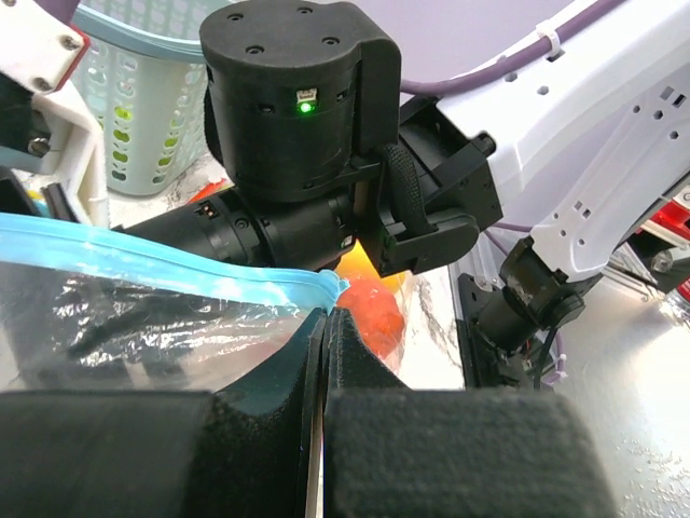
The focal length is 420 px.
[request] what's the gap in depth from the point at (207, 63) to the point at (124, 29)
Roughly is fine. Tell me briefly.
[reply] The extra depth of the point at (124, 29) over the point at (207, 63) is 16 centimeters.
[request] Is the point at (562, 95) more in the foreground than the point at (238, 366)?
[reply] No.
[request] If I drew a straight line from the point at (238, 366) to the point at (70, 121), how long would it be? Roughly is fine. Tell me briefly.
[reply] The straight-line distance between the point at (238, 366) and the point at (70, 121) is 10 centimeters.
[request] If I'm looking through this camera, how far away is the point at (70, 121)? Roughly is fine. Tell me briefly.
[reply] The distance between the lens and the point at (70, 121) is 14 centimeters.
